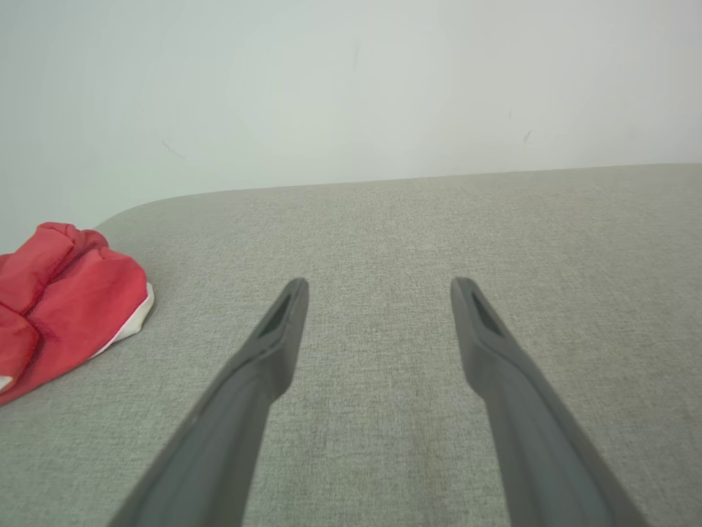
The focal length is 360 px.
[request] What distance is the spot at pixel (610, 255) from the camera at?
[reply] Depth: 24.7 cm.
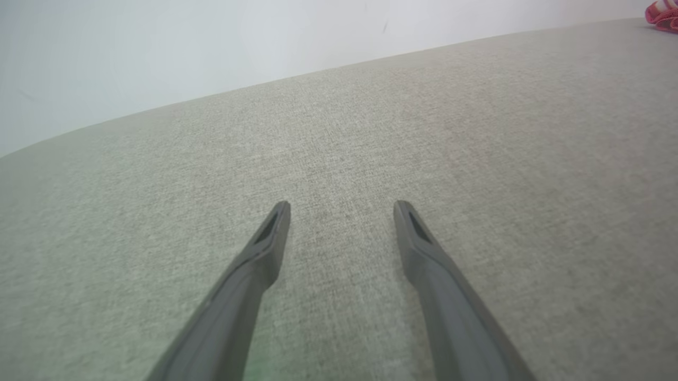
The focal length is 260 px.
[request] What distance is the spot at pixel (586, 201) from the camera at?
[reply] Depth: 10.8 cm.
